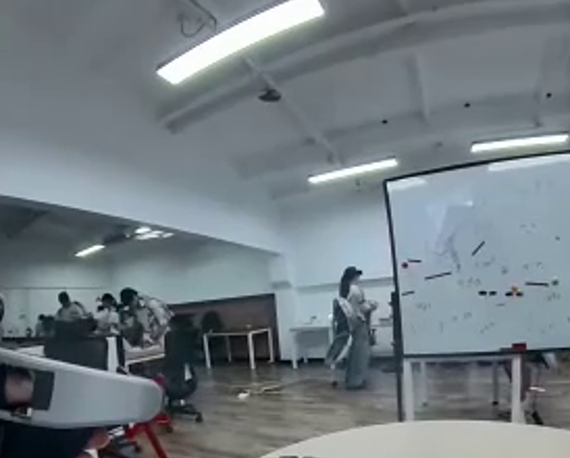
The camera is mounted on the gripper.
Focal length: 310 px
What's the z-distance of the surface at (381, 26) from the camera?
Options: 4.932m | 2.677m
2.677m
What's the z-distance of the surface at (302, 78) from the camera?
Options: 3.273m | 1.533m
3.273m
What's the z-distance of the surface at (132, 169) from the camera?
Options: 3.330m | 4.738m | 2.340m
3.330m
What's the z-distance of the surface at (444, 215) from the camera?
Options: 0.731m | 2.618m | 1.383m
1.383m
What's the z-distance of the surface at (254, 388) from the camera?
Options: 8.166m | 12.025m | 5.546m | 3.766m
3.766m
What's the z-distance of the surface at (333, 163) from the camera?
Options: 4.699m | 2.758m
4.699m
